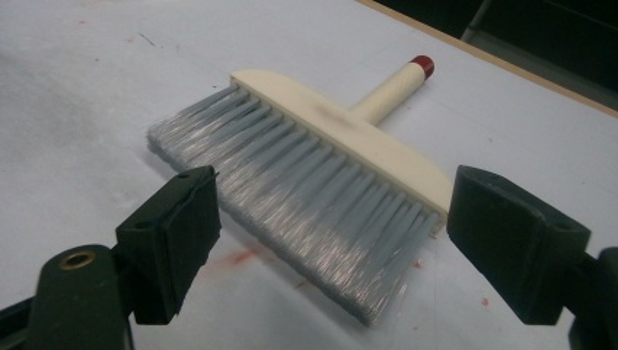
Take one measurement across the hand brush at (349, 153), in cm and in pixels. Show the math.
Physical span ≈ 15.3 cm
Edge pixels: (247, 70), (439, 226)
Span in pixels = √((439 - 247)² + (226 - 70)²) = 247 px
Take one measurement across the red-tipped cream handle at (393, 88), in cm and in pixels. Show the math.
Physical span ≈ 2.2 cm
Edge pixels: (386, 79), (403, 101)
Span in pixels = √((403 - 386)² + (101 - 79)²) = 28 px
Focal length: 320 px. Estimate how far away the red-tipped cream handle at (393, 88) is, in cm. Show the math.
Distance = focal length · physical span / span in pixels = 320 · 2.2 / 28 = 25.1 cm
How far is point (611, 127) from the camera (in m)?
0.32
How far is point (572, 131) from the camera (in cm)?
29.9
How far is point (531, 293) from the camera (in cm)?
7.0
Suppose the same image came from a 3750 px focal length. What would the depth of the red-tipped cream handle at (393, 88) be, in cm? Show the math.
Distance = focal length · physical span / span in pixels = 3750 · 2.2 / 28 = 294.6 cm
